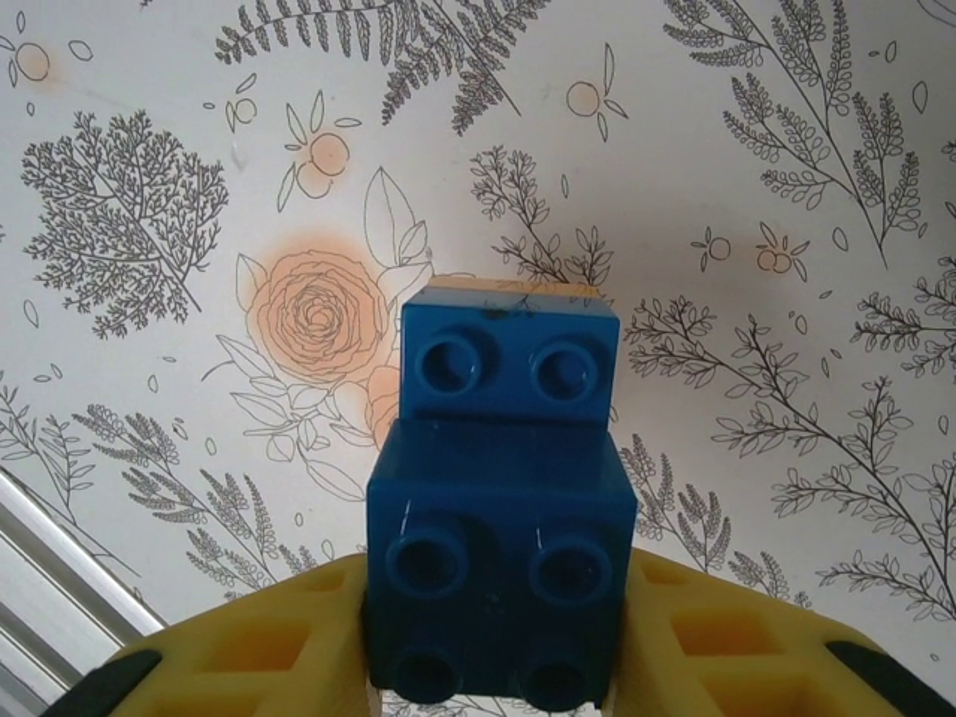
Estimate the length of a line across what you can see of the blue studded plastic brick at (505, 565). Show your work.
True span ≈ 3.2 cm
Endpoints: (369, 560), (626, 570)
Span in pixels = sqrt((626 - 369)^2 + (570 - 560)^2) = 257 px
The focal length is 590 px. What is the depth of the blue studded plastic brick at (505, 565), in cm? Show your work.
Depth = focal length * true span / span in pixels = 590 * 3.2 / 257 = 7.3 cm
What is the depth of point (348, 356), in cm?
16.6
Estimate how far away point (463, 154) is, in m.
0.15
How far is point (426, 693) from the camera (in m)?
0.08
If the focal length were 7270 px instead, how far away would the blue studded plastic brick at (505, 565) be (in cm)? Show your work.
Depth = focal length * true span / span in pixels = 7270 * 3.2 / 257 = 90.5 cm
